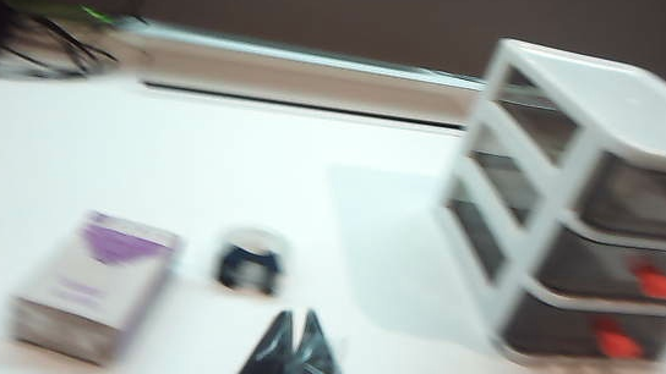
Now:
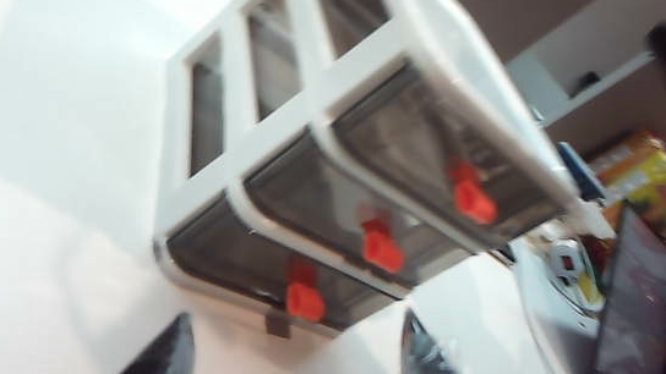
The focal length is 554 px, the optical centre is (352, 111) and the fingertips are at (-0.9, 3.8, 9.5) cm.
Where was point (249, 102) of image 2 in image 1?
[507, 216]
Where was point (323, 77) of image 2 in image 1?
[552, 183]
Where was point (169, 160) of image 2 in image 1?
[471, 278]
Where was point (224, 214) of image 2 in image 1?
[530, 302]
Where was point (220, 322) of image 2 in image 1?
out of view
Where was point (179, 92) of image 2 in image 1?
[451, 227]
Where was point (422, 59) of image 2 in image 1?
[620, 148]
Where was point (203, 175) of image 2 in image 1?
[500, 280]
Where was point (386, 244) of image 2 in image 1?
[661, 280]
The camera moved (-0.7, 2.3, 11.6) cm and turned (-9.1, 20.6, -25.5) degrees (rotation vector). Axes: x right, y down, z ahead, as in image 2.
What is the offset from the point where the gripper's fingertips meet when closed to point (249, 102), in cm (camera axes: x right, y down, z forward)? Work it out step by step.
In image 1: (507, 216)
Lens distortion: small
Without the rotation = (507, 216) rotated by (9.1, -20.6, 25.5) degrees = (270, 138)
Disparity in y = 138 − 102 = 36 px
Pixels from centre = 138 − 111 = 27 px
Depth = (focal length × move down − pixels from centre × move ahead) / disparity = (554 × 2.3 − 27 × 11.6) / 36 = (1274.2 − 313.2) / 36 = 961 / 36 = 26.7 cm
Right of the camera = (x − centre x) × depth / focal length = (249 − 352) × 26.7 / 554 = -5.0 cm
Down from the camera = (y − centre y) × depth / focal length = (102 − 111) × 26.7 / 554 = -0.4 cm
Offset = (right, down, depth) − fingertips = (-5.0, -0.4, 26.7) − (-0.9, 3.8, 9.5) = (-4.1, -4.2, 17.2) cm
Between the fingers? no
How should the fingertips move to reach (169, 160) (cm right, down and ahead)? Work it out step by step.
In image 1: (471, 278)
Lens distortion: small
Without the rotation = (471, 278) rotated by (9.1, -20.6, 25.5) degrees = (212, 179)
Disparity in x = 212 − 169 = 43 px
Pixels from centre = 212 − 352 = -140 px
Depth = (focal length × move right − pixels from centre × move ahead) / disparity = (554 × (-0.7) − (-140) × 11.6) / 43 = (-387.8 − (-1624)) / 43 = 1236.2 / 43 = 28.7 cm
Right of the camera = (x − centre x) × depth / focal length = (169 − 352) × 28.7 / 554 = -9.5 cm
Down from the camera = (y − centre y) × depth / focal length = (160 − 111) × 28.7 / 554 = 2.5 cm
Offset = (right, down, depth) − fingertips = (-9.5, 2.5, 28.7) − (-0.9, 3.8, 9.5) = (-8.6, -1.3, 19.2) cm
Between the fingers? no
